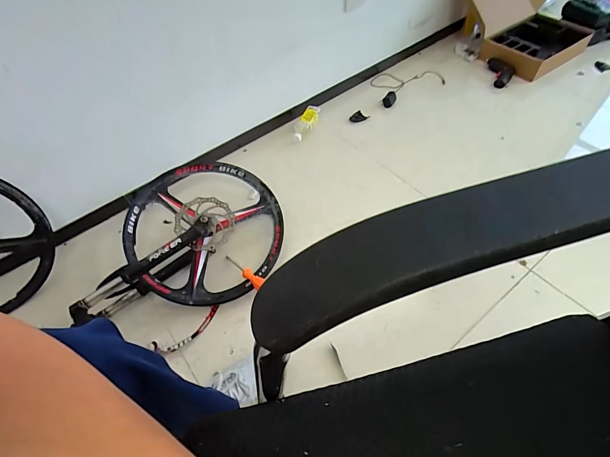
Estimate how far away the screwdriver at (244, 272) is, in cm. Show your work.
Opposite edges: (227, 255), (259, 288)
True span parallel to the image plane ≈ 12.1 cm
Span in the image = √((259 − 227)² + (288 − 255)²) = 46 px
Focal length ≈ 340 px
Distance = focal length × true span / span in the image = 340 × 12.1 / 46 = 89.4 cm
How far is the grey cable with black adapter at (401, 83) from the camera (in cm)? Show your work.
Opposite edges: (382, 104), (444, 77)
True span parallel to the image plane ≈ 28.4 cm
Span in the image = √((444 − 382)² + (104 − 77)²) = 68 px
Distance = focal length × true span / span in the image = 340 × 28.4 / 68 = 142.0 cm
